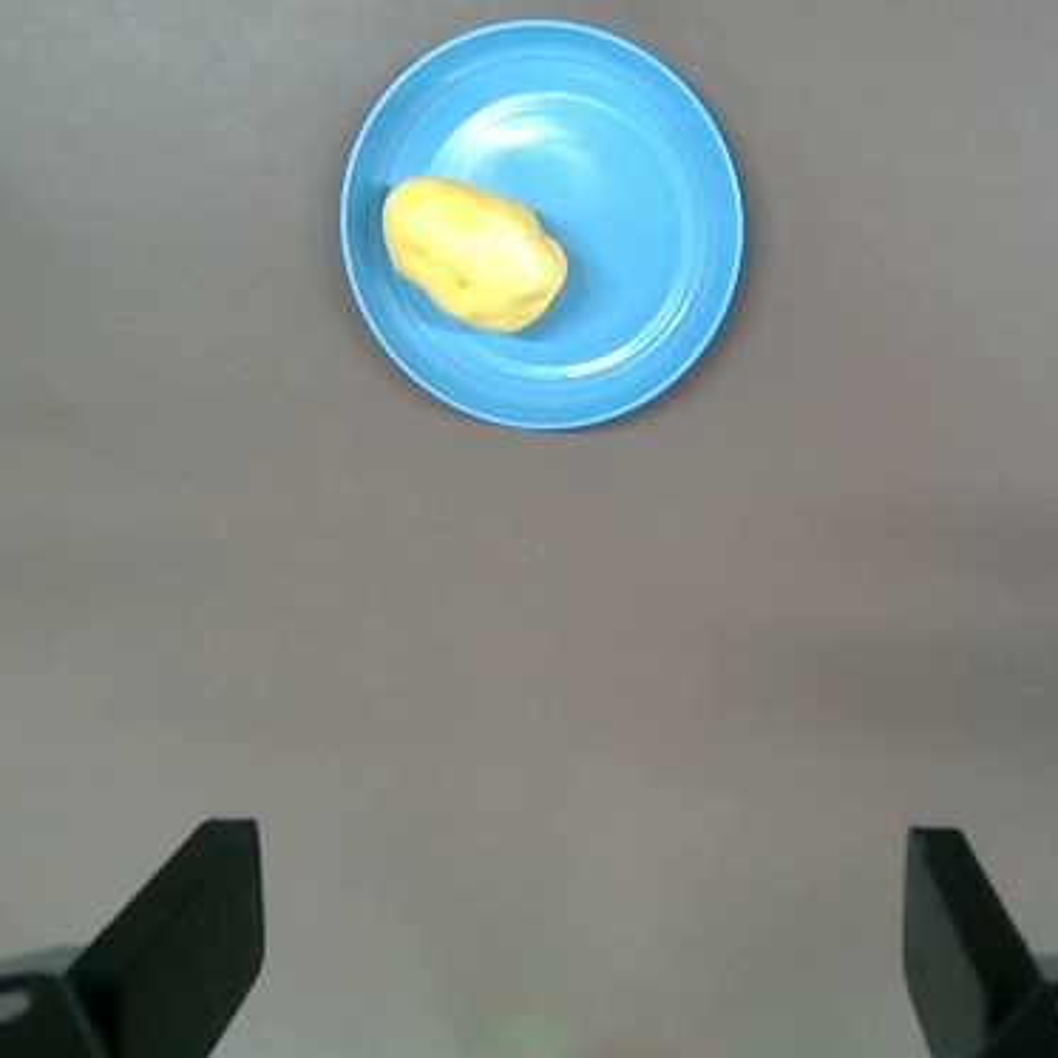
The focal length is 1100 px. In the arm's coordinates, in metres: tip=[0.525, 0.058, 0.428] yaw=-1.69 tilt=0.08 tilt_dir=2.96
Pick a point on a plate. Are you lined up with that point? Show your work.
Plate: pixel (565, 120)
Where the gripper would land: (640, 409)
Offset right in the picture ~ -0.036 m
Offset up in the picture ~ 0.147 m
Picture right, in the arm's axes = (cos(yaw), sin(yaw)) = (cos(-1.69), sin(-1.69)) = (-0.119, -0.993)
Picture up, in the arm's axes = (-sin(yaw), cos(yaw)) = (0.993, -0.119)
Move = offset right * picture right + offset up * picture up = -0.036 * (-0.119, -0.993) + 0.147 * (0.993, -0.119) = (0.150, 0.018) m
Target = tip + move = (0.525, 0.058) + (0.150, 0.018) = (0.675, 0.076) m
Length of the move = sqrt(0.150**2 + 0.018**2) = 0.151 m
Lined up (within 0.02 m)? 0.151 >= 0.02, so no
